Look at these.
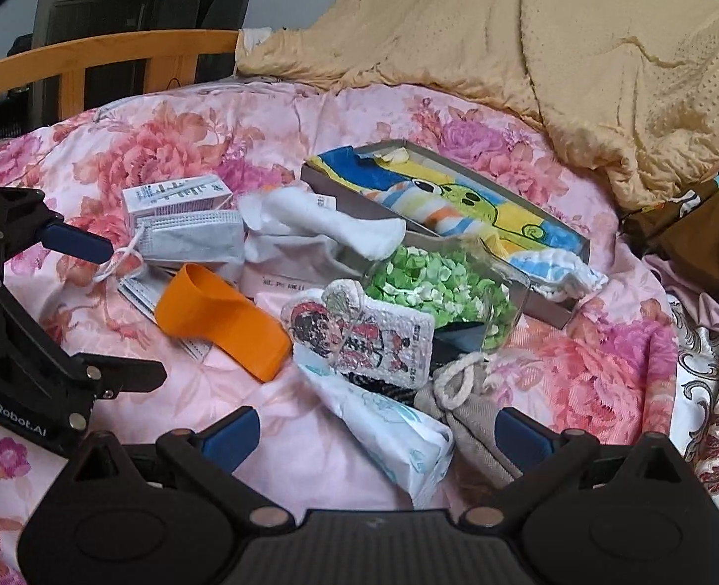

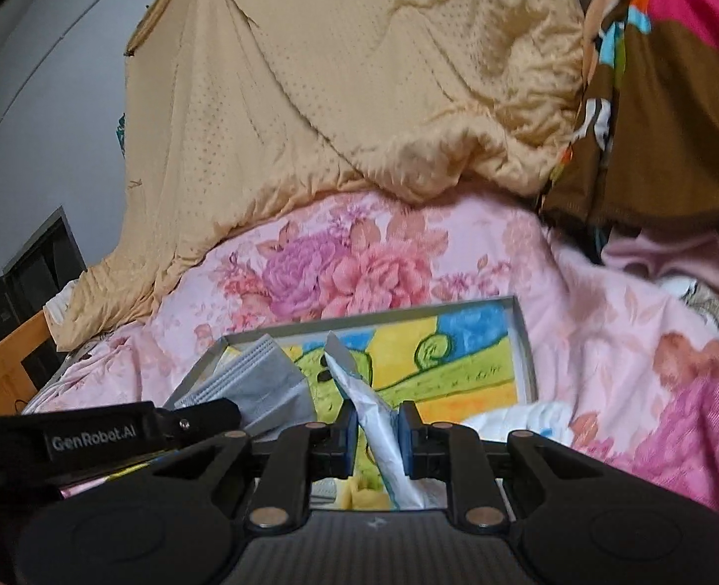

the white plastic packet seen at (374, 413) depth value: 0.126 m
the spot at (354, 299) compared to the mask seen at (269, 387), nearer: the mask seen at (269, 387)
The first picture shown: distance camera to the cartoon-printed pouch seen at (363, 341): 0.212 m
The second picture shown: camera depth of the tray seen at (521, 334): 0.284 m
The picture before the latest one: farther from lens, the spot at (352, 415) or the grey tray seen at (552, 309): the grey tray seen at (552, 309)
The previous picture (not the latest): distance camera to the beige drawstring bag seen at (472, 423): 0.179 m
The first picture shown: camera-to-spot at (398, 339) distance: 0.200 m
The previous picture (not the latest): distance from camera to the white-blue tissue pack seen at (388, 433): 0.157 m
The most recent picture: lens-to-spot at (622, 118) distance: 0.238 m
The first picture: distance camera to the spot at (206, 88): 0.508 m
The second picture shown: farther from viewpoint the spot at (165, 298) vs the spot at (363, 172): the spot at (165, 298)
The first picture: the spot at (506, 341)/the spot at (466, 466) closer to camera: the spot at (466, 466)
